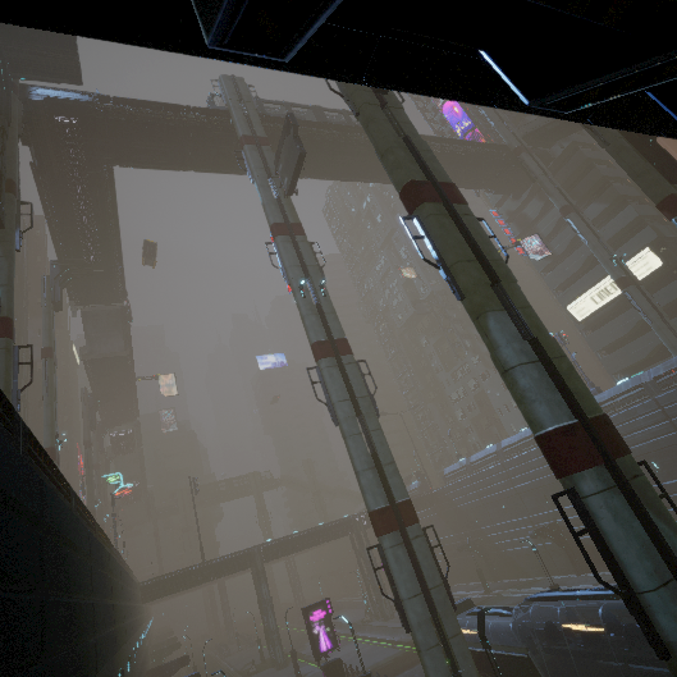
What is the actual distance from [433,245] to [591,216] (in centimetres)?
4493

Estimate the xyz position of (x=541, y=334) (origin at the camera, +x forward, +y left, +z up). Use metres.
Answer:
(12.34, -5.86, 0.09)

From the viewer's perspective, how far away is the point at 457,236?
13.5 m

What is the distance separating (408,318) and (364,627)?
49851 millimetres

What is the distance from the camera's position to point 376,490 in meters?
19.1

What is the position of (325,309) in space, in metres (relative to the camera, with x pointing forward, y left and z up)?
(23.94, 0.79, 1.69)

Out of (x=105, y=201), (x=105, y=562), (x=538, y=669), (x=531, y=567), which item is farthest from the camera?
(x=531, y=567)

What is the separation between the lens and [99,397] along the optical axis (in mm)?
56011

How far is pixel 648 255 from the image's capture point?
143 ft

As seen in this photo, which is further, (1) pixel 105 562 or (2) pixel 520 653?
(2) pixel 520 653

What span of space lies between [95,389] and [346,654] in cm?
4648

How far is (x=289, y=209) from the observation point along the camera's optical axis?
27.6m

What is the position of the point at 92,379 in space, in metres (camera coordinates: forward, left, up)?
(53.64, 33.64, -5.63)

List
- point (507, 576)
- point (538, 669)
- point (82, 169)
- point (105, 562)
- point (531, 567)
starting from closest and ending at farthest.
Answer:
point (105, 562)
point (538, 669)
point (82, 169)
point (531, 567)
point (507, 576)

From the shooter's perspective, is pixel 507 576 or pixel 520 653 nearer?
pixel 520 653

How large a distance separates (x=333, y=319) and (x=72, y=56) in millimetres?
23536

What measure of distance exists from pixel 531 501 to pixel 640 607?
135ft

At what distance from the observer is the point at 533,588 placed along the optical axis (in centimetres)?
4179

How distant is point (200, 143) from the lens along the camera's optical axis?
111 ft

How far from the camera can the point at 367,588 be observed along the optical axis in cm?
5146

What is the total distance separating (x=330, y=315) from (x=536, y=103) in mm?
22081

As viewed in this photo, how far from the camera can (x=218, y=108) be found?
33.6 meters

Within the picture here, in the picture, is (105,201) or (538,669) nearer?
(538,669)
